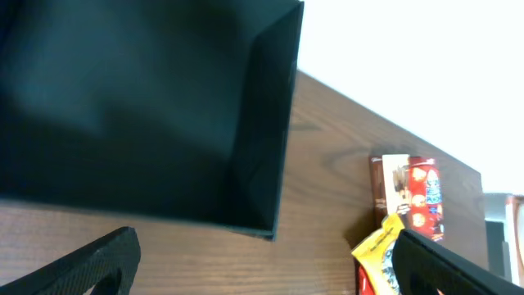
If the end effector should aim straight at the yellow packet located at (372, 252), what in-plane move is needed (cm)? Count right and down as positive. [13.4, 18.7]
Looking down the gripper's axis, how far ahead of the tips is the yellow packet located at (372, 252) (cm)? 16.5
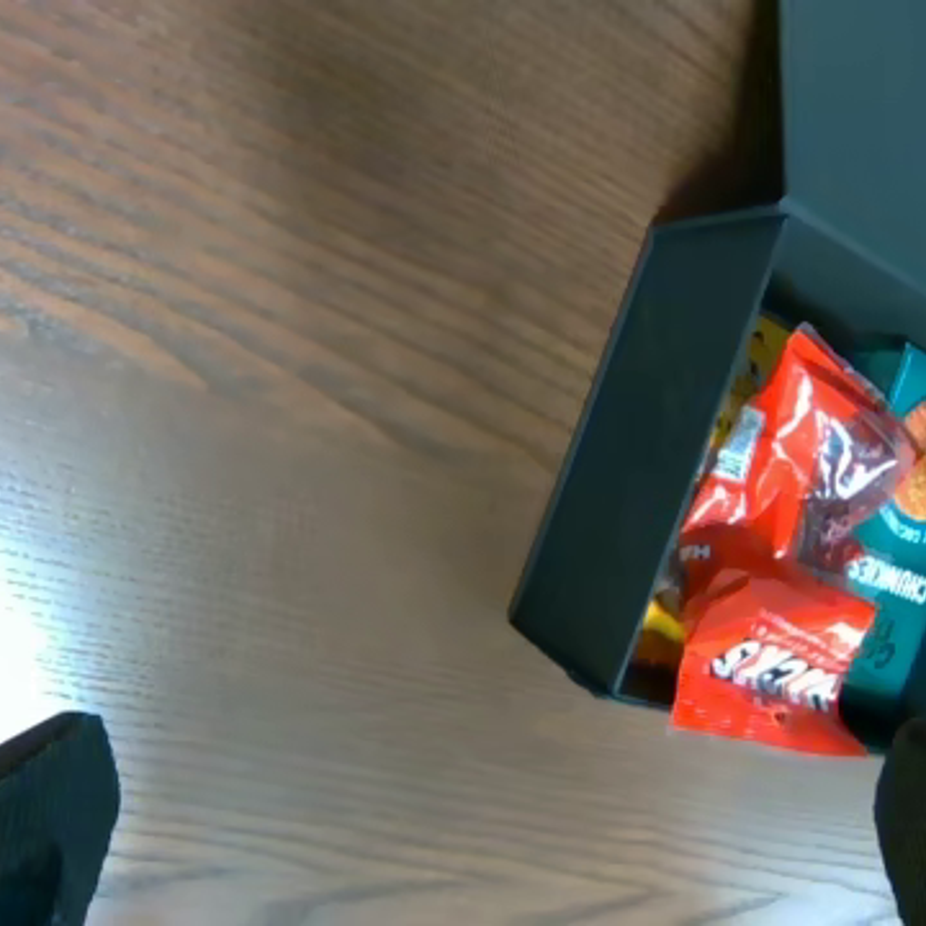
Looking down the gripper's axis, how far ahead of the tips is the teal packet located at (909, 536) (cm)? 25.9
